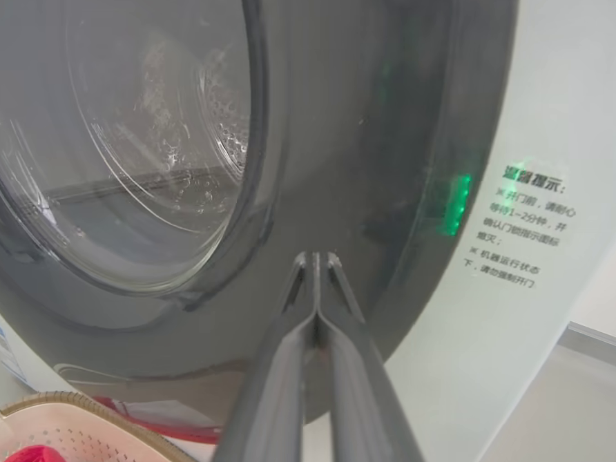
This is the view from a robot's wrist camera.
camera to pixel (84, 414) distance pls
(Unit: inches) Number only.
12.5
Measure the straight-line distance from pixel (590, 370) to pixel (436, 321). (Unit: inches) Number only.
31.3
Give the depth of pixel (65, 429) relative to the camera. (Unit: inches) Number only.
12.5
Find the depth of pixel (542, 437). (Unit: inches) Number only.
20.8
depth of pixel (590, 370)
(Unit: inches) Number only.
27.5
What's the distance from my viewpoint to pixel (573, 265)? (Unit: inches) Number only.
5.7
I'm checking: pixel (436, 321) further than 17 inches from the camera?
No.
